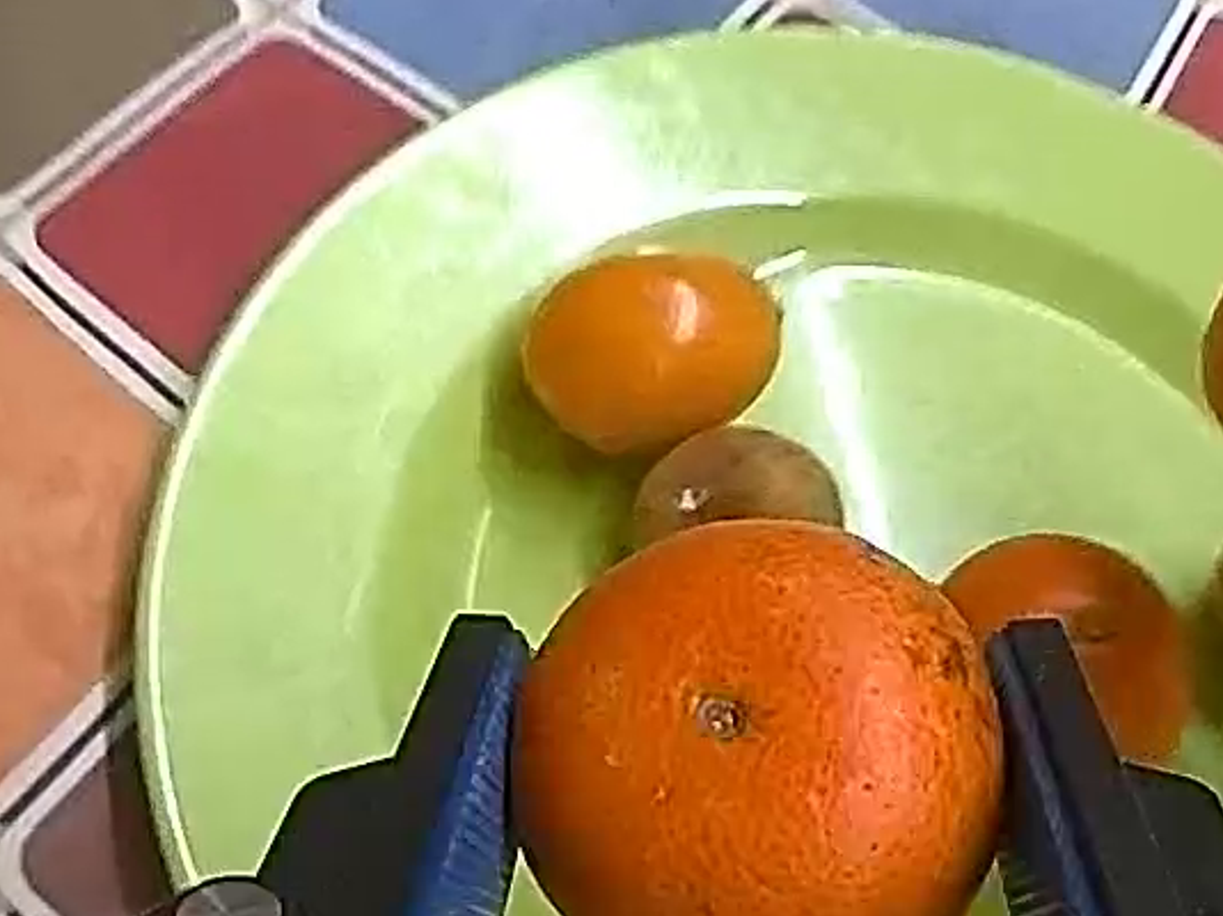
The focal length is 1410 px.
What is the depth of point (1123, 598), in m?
0.18
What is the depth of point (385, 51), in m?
0.26
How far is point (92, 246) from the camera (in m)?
0.22
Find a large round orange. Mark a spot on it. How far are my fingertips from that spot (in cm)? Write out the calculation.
Where the fingertips would meet: at (751, 664), depth: about 13.1 cm
Large round orange: at (763, 720), depth: about 9.7 cm
Forward = object depth - fingertip depth = 9.7 - 13.1 = -3.4 cm
Right of the fingertips: about 0.1 cm
Down from the fingertips: about -0.5 cm
Straight-line distance = sqrt(forward^2 + right^2 + down^2) = sqrt((-3.4)^2 + 0.1^2 + (-0.5)^2) = 3.4 cm
